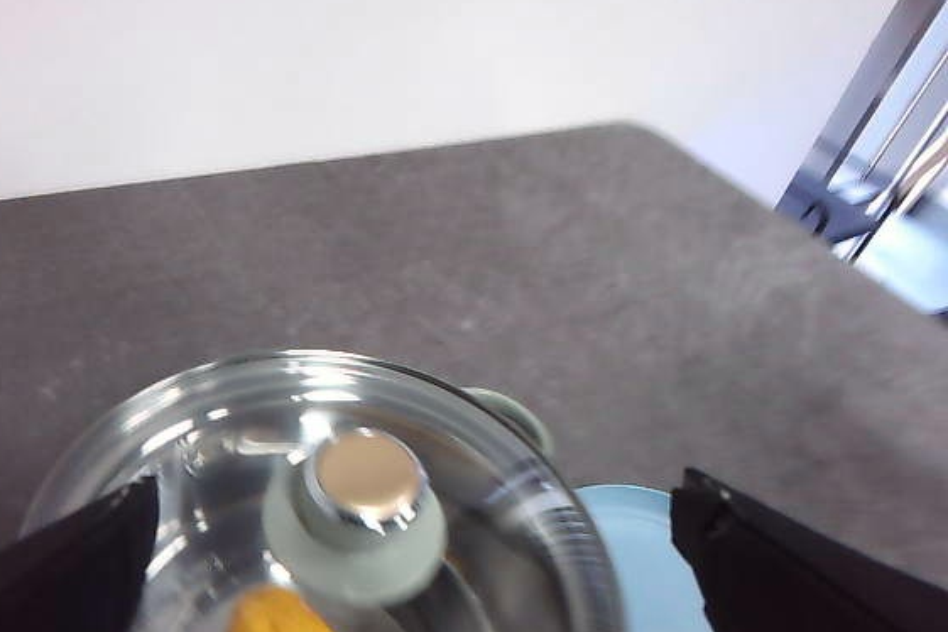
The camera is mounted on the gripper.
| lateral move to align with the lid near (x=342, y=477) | 2.9 centimetres left |
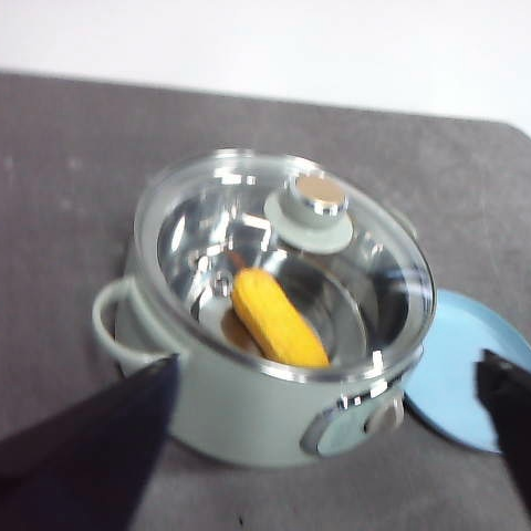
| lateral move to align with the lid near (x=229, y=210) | 8.9 centimetres left |
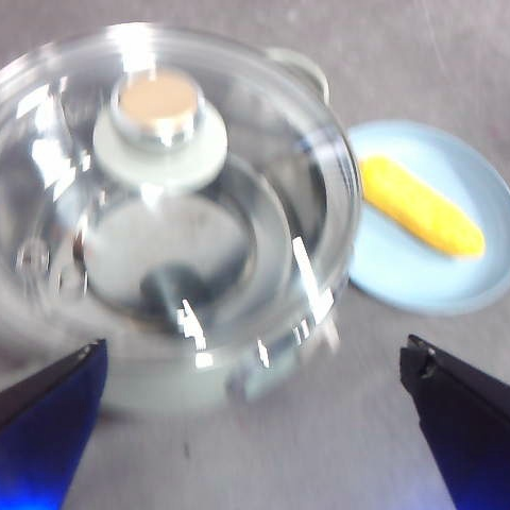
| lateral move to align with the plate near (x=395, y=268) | 12.4 centimetres right |
